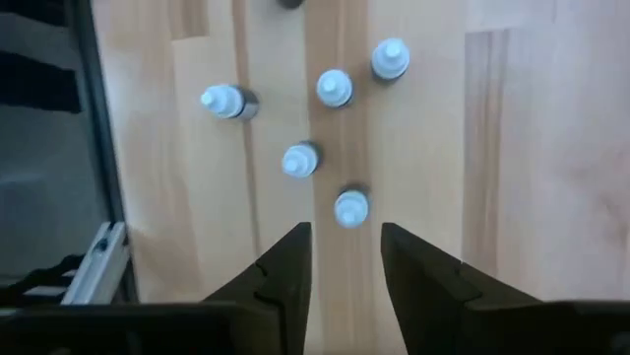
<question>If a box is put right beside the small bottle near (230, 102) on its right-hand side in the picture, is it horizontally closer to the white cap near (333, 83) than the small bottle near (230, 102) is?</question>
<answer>Yes</answer>
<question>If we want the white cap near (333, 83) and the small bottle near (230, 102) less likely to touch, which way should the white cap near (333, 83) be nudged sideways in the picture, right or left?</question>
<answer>Right</answer>
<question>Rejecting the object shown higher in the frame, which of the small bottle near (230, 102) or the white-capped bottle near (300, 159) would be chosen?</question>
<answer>The white-capped bottle</answer>
